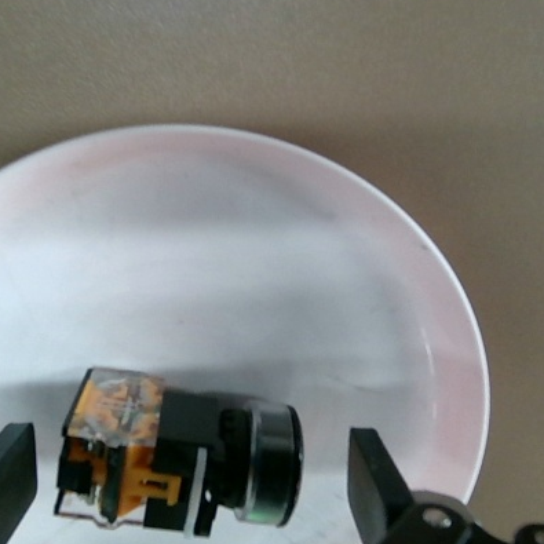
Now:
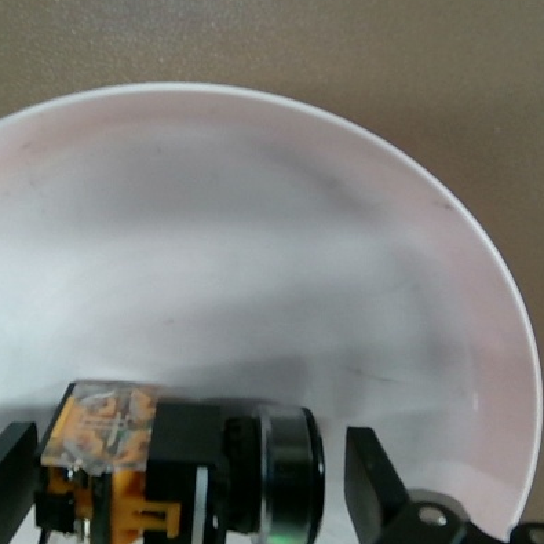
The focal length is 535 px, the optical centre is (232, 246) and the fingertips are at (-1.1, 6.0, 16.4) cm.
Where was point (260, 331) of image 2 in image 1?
[256, 336]
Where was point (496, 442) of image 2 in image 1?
[450, 436]
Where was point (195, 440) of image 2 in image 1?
[197, 425]
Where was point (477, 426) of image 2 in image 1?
[434, 425]
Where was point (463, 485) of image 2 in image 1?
[422, 470]
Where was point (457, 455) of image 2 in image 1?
[417, 446]
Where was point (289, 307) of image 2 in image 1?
[282, 318]
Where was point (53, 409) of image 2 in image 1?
[74, 390]
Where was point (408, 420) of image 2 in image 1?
[375, 417]
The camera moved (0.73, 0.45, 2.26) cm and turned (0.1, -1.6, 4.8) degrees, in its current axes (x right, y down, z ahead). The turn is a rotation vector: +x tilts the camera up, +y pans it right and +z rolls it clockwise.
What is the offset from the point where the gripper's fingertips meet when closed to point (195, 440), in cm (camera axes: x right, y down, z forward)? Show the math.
Same point in image 1: (197, 425)
Lens distortion: small
With the camera's turn undone = (197, 425) rotated by (-0.1, 1.6, -4.8) degrees = (227, 428)
Shift in x = 227 - 195 = 32 px
Pixels from centre = 227 - 232 = -5 px
Depth = (focal length * move right - pixels from centre * move ahead) / shift = (535 * 0.73 - (-5) * 2.26) / 32 = (390.55 - (-11.3)) / 32 = 401.85 / 32 = 12.6 cm
Right of the camera = (x - centre x) * depth / focal length = (195 - 232) * 12.6 / 535 = -0.9 cm
Down from the camera = (y - centre y) * depth / focal length = (440 - 246) * 12.6 / 535 = 4.6 cm
From the fingertips = (right, down, depth) - fingertips = (-0.9, 4.6, 12.6) - (-1.1, 6.0, 16.4) = (0.2, -1.4, -3.8) cm
Would closing now pinch that exact spot? maybe
